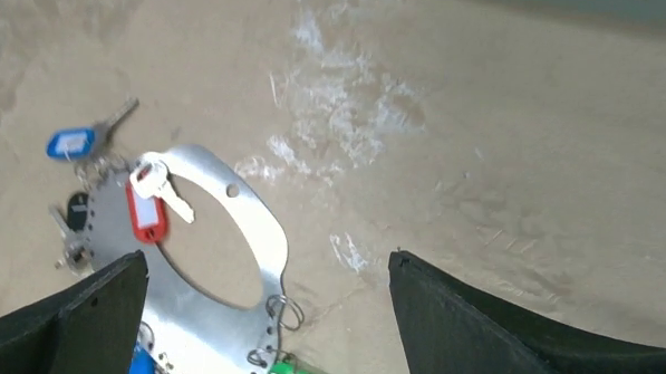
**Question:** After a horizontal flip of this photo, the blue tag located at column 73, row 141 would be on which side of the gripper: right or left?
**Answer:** right

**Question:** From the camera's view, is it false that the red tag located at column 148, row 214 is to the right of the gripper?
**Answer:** yes

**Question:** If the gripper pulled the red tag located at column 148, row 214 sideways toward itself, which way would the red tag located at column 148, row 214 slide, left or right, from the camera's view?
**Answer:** right

